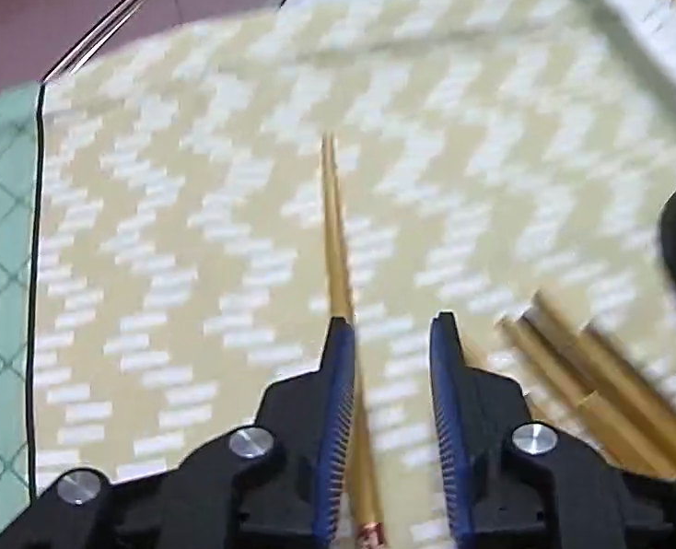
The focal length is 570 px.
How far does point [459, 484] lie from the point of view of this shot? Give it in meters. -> 0.080 meters or so.
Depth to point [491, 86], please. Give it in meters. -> The camera is 0.234 meters from point [491, 86].
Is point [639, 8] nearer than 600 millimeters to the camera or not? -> yes
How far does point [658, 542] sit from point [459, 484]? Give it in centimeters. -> I get 3.1 centimeters.
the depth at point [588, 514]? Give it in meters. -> 0.066 meters, roughly.
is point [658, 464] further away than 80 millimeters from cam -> yes
